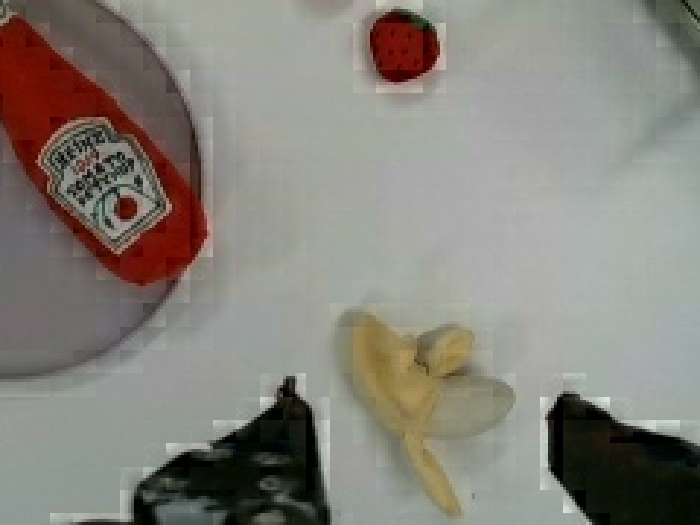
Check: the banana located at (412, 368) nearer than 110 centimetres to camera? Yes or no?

yes

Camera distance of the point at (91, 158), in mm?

About 491 millimetres from the camera.

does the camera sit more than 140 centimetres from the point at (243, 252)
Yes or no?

no

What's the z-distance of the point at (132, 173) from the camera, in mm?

494 millimetres or so.

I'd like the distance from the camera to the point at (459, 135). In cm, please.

The camera is 58.7 centimetres from the point at (459, 135).

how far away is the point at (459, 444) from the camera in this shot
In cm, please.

58.3 centimetres or so.

